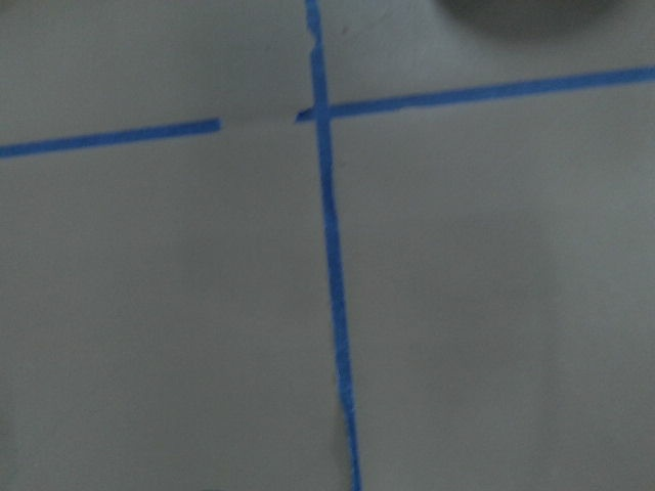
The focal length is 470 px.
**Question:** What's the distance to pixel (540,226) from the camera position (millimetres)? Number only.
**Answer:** 301

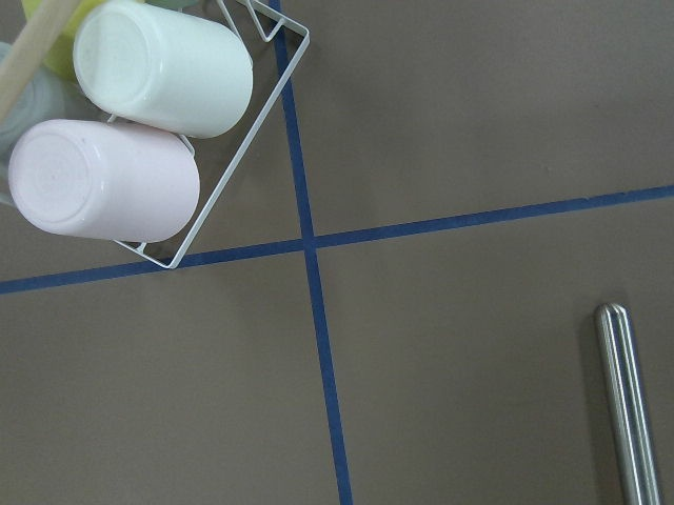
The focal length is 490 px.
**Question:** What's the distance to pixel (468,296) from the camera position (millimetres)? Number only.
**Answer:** 399

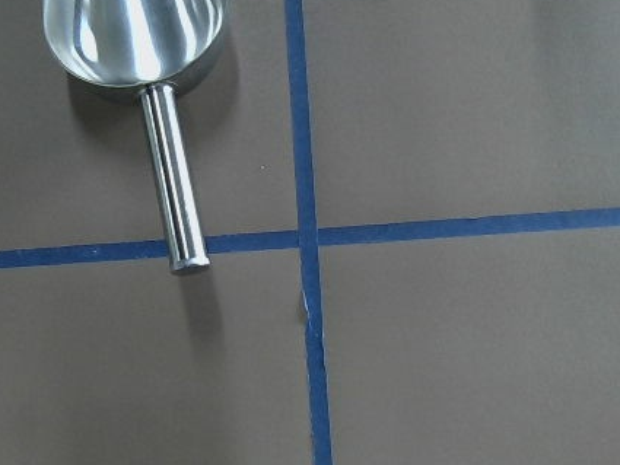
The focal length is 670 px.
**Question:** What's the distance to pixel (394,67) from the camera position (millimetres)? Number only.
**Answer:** 385

